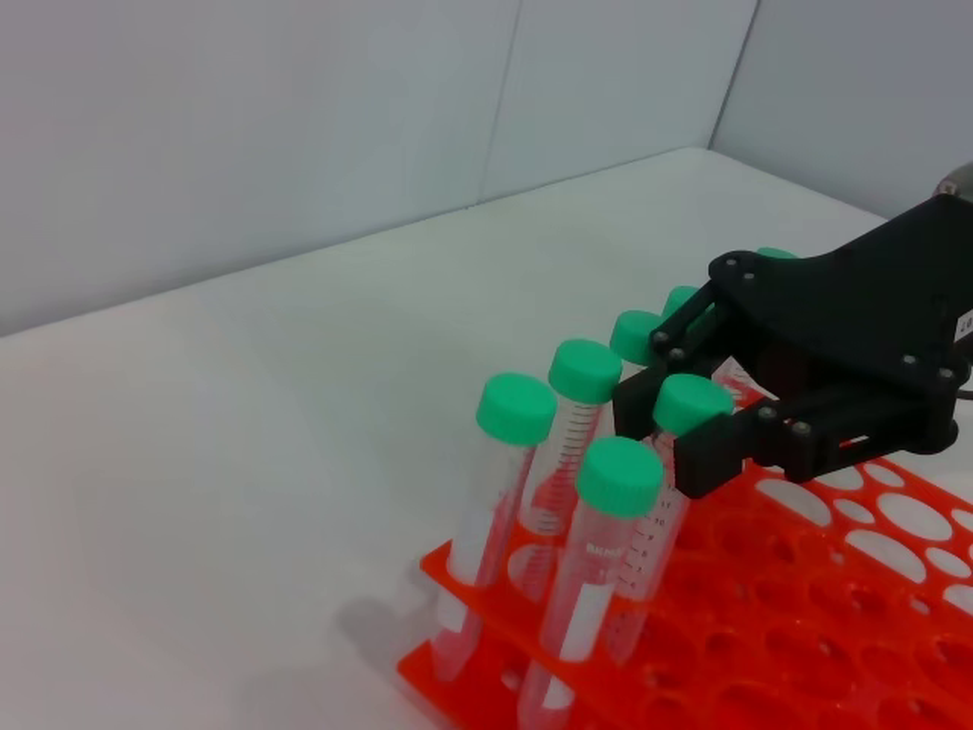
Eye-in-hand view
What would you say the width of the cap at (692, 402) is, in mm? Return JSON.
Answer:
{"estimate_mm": 20}
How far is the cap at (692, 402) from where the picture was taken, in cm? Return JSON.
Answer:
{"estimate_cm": 25.5}
